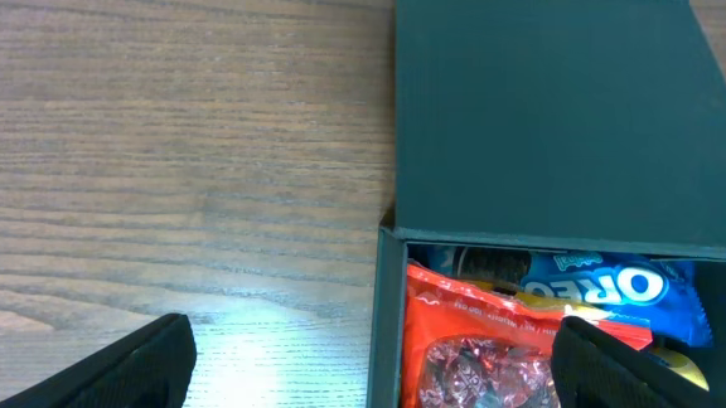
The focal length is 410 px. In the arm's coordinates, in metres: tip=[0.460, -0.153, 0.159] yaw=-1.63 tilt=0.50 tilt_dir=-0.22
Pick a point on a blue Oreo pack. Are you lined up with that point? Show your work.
Blue Oreo pack: pixel (639, 287)
Where the gripper would land: (345, 255)
Error right in the image ≈ 0.166 m
Error up in the image ≈ -0.014 m
Image right, in the arm's axes = (cos(yaw), sin(yaw)) = (cos(-1.63), sin(-1.63)) = (-0.059, -0.998)
Image up, in the arm's axes = (-sin(yaw), cos(yaw)) = (0.998, -0.059)
Move = error right × image right + error up × image up = 0.166 × (-0.059, -0.998) + (-0.014) × (0.998, -0.059) = (-0.024, -0.165) m
Goal = tip + move = (0.460, -0.153) + (-0.024, -0.165) = (0.436, -0.318) m
Distance to move = √((-0.024)² + (-0.165)²) = 0.167 m
Lined up (within 0.02 m)? 0.167 ≥ 0.02, so no
